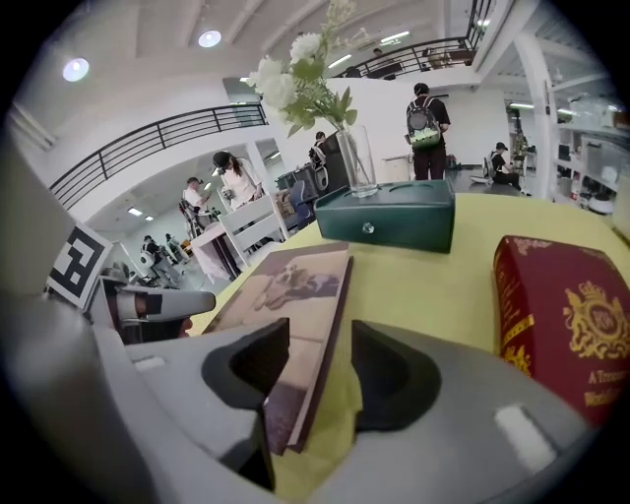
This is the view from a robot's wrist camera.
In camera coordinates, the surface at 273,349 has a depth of 2.9 in.
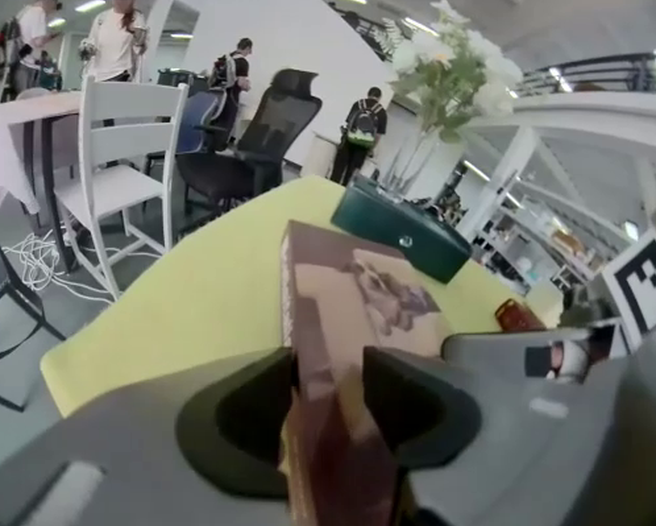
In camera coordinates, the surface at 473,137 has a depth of 148.5 in.
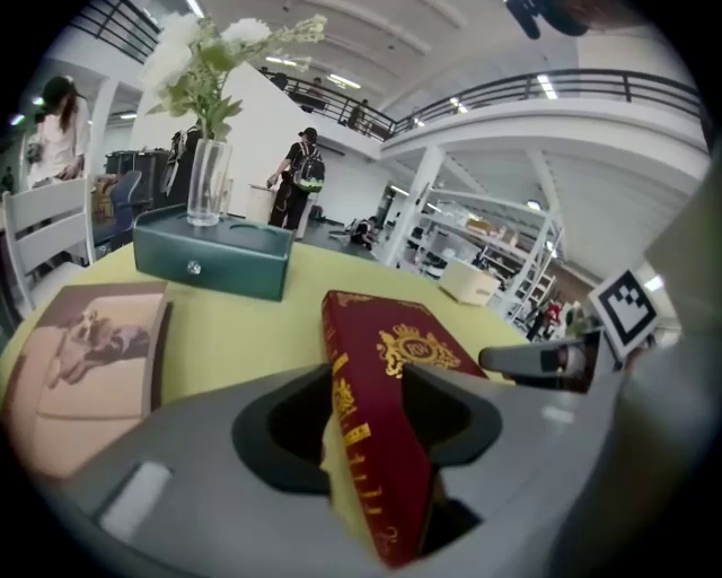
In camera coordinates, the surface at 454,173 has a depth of 120.9 in.
